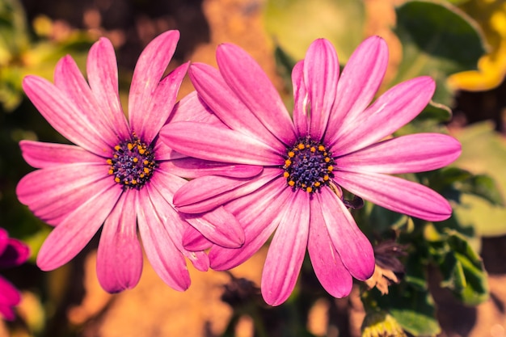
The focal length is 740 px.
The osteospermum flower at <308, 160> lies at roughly 16.0 cm from the camera.
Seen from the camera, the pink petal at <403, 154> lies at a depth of 14.9 cm.
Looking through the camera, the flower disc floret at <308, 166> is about 15.9 cm away.
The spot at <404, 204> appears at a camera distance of 14.8 cm.
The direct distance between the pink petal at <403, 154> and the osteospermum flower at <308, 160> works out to 2.1 cm.
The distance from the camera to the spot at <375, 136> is 15.3 cm.
